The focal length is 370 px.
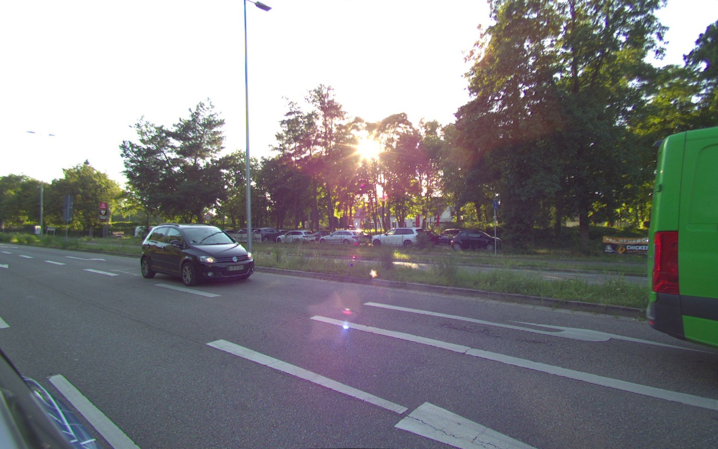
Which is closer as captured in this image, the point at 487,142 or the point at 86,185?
the point at 487,142

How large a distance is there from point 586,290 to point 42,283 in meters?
13.7

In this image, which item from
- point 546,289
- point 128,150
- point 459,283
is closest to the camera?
point 546,289

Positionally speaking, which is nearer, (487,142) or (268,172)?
(487,142)

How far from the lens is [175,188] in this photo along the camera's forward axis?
41.6m

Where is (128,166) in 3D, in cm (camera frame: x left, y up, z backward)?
(2247, 550, -3727)

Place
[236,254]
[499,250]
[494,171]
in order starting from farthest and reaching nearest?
[494,171] → [499,250] → [236,254]

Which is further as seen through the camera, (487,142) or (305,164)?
(305,164)

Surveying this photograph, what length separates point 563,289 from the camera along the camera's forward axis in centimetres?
707

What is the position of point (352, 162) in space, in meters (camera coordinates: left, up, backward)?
(0.13, 7.13, -44.96)

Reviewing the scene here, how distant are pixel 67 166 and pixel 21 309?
77.2 meters

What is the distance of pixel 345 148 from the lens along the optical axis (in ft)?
152

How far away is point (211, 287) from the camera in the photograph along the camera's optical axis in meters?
9.35

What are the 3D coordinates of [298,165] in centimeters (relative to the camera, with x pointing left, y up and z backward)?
(837, 857, -5748)

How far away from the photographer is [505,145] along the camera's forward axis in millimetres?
21958

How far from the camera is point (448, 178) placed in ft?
116

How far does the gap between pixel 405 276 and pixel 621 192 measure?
18.6m

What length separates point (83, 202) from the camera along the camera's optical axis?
6935cm

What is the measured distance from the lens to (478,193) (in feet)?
80.6

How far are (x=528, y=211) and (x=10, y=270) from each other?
2611 cm

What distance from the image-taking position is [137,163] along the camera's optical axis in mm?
36646

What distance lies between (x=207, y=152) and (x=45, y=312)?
3697cm

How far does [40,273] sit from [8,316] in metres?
8.11
